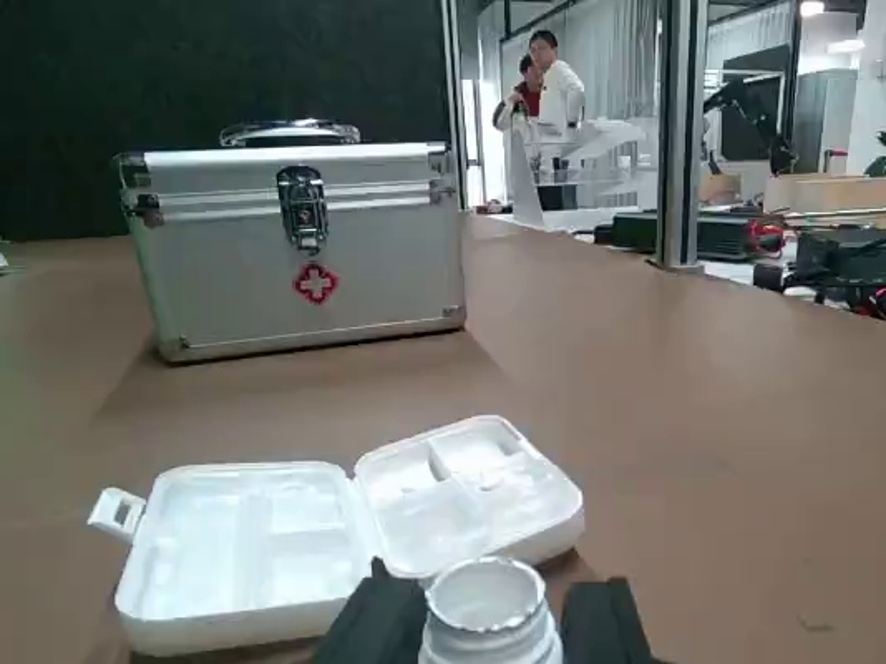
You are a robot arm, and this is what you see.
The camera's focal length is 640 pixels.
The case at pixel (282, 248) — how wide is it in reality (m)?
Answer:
0.155
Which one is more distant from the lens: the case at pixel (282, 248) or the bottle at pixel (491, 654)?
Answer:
case
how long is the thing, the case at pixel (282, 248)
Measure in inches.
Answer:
9.5
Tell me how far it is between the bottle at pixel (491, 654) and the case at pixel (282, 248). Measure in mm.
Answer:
456
